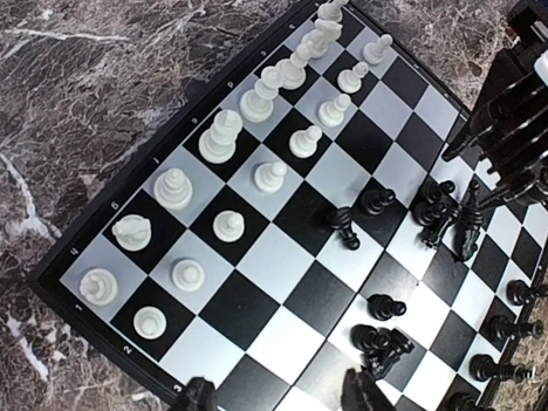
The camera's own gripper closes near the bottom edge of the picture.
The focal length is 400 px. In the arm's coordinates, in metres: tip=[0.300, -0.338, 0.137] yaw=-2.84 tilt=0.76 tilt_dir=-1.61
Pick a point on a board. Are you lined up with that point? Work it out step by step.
Board: at (264, 329)
Going straight down, the gripper lands at: (215, 346)
Offset right in the image: about 0.025 m
Offset up in the image: about 0.008 m
Image right, in the arm's axes = (cos(yaw), sin(yaw)) = (cos(-2.84), sin(-2.84)) = (-0.955, -0.297)
Image up, in the arm's axes = (-sin(yaw), cos(yaw)) = (0.297, -0.955)
Move = offset right * image right + offset up * image up = 0.025 * (-0.955, -0.297) + 0.008 * (0.297, -0.955) = (-0.021, -0.015) m
Target = tip + move = (0.300, -0.338) + (-0.021, -0.015) = (0.279, -0.353) m
Length of the move = sqrt((-0.021)^2 + (-0.015)^2) = 0.026 m
Lined up (within 0.02 m)? 0.026 >= 0.02, so no
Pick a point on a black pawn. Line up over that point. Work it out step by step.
Black pawn: at (381, 306)
Going straight down, the gripper lands at: (215, 346)
Offset right in the image: about 0.091 m
Offset up in the image: about 0.018 m
Image right, in the arm's axes = (cos(yaw), sin(yaw)) = (cos(-2.84), sin(-2.84)) = (-0.955, -0.297)
Image up, in the arm's axes = (-sin(yaw), cos(yaw)) = (0.297, -0.955)
Move = offset right * image right + offset up * image up = 0.091 * (-0.955, -0.297) + 0.018 * (0.297, -0.955) = (-0.082, -0.044) m
Target = tip + move = (0.300, -0.338) + (-0.082, -0.044) = (0.218, -0.382) m
Length of the move = sqrt((-0.082)^2 + (-0.044)^2) = 0.093 m
Lined up before moving (within 0.02 m)? 0.093 >= 0.02, so no
